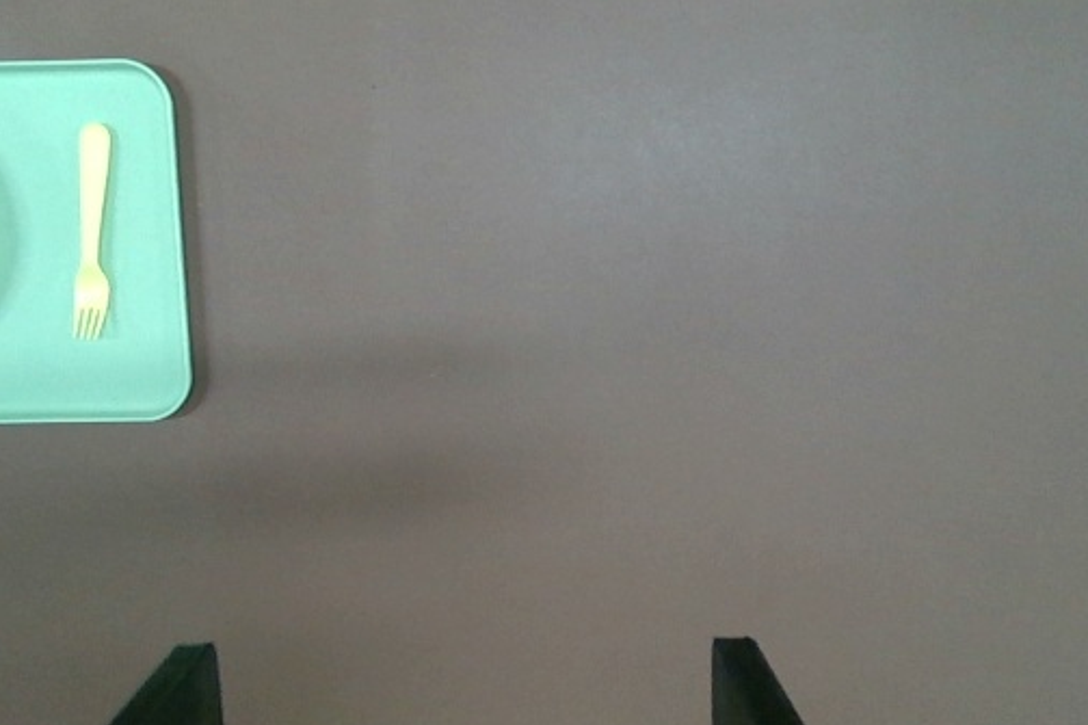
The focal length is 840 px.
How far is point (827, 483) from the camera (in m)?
0.646
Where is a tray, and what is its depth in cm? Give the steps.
Location: (5, 360)
Endpoints: (2, 62), (9, 419)
Span in pixels = √((9 - 2)² + (419 - 62)²) = 357 px
Physical span ≈ 26.5 cm
Distance = focal length × physical span / span in pixels = 840 × 26.5 / 357 = 62.4 cm
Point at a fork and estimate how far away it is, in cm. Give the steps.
Location: (91, 284)
Endpoints: (91, 124), (91, 338)
Span in pixels = 338 - 124 = 214 px
Physical span ≈ 15.8 cm
Distance = focal length × physical span / span in pixels = 840 × 15.8 / 214 = 62.0 cm
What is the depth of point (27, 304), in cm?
62.6
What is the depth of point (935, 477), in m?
0.645
